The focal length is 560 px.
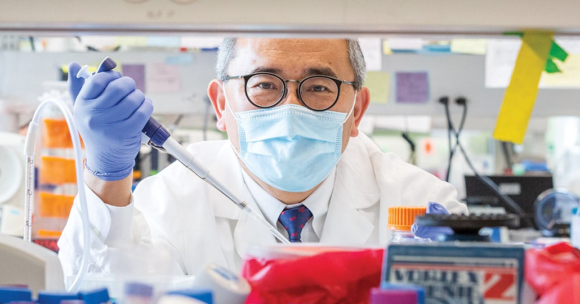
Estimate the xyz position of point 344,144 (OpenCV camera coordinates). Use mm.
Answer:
(140, -19, 1441)

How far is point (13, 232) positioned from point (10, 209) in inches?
3.5

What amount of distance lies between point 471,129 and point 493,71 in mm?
2443

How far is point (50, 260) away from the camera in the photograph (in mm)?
737

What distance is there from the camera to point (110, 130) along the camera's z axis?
103 cm

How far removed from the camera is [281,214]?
4.78ft

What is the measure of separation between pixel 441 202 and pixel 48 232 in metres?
1.28

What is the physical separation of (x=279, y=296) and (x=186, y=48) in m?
1.77

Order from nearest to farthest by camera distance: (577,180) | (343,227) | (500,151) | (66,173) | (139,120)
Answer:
(139,120) → (343,227) → (66,173) → (577,180) → (500,151)

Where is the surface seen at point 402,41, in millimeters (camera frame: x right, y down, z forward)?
(404, -398, 2027)

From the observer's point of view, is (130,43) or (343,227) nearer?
(343,227)

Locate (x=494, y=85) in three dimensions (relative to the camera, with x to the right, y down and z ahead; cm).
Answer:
(75, -24, 207)

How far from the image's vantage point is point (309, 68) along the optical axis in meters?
1.34

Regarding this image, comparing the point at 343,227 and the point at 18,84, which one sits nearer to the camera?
the point at 343,227

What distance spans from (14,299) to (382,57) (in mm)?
1689

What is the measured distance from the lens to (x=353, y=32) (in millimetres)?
667

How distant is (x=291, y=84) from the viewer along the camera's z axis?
4.36ft

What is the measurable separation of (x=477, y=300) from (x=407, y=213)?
30 centimetres

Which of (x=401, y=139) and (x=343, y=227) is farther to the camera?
(x=401, y=139)

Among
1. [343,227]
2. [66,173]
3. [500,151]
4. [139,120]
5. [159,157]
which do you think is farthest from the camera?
[500,151]

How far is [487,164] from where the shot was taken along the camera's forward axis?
15.5 feet

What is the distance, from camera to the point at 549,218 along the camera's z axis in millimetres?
2508

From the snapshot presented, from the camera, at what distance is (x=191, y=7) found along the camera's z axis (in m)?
0.65
